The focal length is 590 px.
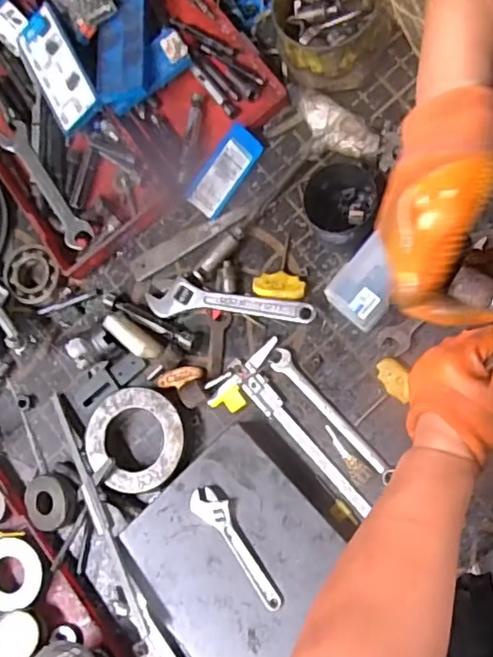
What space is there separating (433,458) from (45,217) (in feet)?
1.849

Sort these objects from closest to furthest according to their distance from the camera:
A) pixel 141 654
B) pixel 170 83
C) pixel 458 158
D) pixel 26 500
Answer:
pixel 458 158 → pixel 141 654 → pixel 26 500 → pixel 170 83

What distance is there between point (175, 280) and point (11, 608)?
1.397 feet

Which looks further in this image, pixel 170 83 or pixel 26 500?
pixel 170 83

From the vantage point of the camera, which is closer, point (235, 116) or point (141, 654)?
point (141, 654)

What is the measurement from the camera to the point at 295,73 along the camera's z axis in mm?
710

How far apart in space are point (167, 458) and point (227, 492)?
0.262 feet

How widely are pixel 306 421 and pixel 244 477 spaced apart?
9.0cm

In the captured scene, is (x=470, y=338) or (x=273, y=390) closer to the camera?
(x=470, y=338)

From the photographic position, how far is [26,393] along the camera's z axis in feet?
2.506

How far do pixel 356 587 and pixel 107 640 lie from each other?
40.1 centimetres

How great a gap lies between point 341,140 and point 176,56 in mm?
219

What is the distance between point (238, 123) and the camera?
2.346 feet

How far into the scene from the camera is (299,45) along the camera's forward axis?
2.225ft

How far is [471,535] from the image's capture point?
56.2 cm

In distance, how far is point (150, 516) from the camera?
651 millimetres

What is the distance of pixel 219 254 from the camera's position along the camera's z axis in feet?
2.344

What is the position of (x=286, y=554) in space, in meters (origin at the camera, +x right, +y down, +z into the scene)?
(0.041, 0.235, 0.587)

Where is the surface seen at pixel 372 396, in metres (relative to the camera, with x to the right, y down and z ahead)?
(0.136, 0.074, 0.627)

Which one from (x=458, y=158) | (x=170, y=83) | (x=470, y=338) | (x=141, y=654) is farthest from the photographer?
(x=170, y=83)

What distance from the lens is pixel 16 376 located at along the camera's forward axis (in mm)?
772

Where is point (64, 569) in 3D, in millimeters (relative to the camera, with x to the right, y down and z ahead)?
(-210, 281, 683)

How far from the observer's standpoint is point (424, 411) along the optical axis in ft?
1.539
